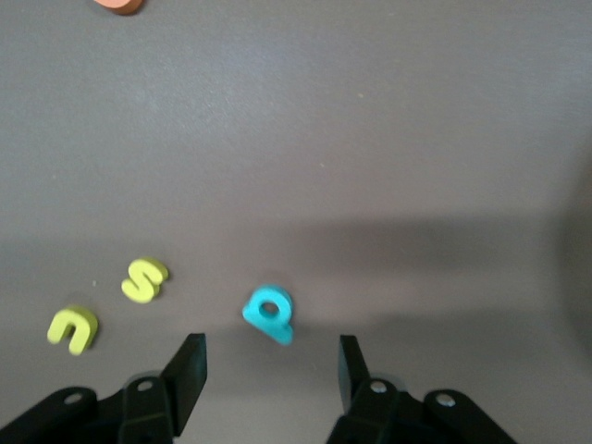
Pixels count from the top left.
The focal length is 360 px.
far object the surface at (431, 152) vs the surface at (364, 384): The surface at (431, 152)
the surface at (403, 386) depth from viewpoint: 8 in
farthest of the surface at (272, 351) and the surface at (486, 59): The surface at (272, 351)
